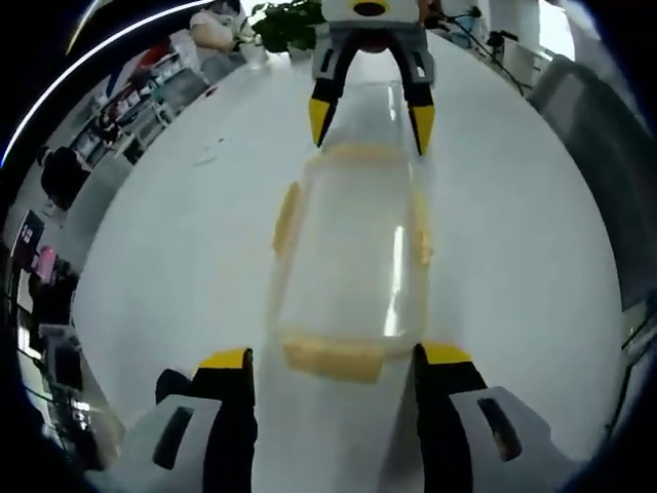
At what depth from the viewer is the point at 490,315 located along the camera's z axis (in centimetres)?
11.8

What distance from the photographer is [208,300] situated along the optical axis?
0.171 m

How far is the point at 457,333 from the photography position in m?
0.120

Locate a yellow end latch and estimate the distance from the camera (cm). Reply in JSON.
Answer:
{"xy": [334, 357], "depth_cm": 13.1}

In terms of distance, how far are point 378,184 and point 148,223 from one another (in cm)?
36.4

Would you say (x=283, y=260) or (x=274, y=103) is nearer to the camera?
(x=283, y=260)

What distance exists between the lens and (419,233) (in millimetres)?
158

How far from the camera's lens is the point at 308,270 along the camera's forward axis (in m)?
0.164

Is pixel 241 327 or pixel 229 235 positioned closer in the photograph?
pixel 241 327

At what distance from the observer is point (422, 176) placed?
18.4 centimetres

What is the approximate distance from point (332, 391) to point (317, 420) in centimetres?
2.5

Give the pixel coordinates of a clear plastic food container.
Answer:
(349,252)

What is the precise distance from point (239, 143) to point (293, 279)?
25.5 cm

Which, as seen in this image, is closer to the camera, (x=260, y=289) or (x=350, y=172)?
(x=260, y=289)

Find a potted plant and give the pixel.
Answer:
(287, 23)

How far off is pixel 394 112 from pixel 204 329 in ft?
1.090

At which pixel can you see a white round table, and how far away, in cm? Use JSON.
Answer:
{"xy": [185, 236], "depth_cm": 22.0}

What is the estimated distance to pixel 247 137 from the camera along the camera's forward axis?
29.4 cm

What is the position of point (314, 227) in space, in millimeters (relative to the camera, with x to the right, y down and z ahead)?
(-16, -17, 181)

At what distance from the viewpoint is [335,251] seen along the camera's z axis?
16.7 centimetres

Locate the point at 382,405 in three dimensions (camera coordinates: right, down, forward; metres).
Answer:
(0.031, 0.100, 0.110)
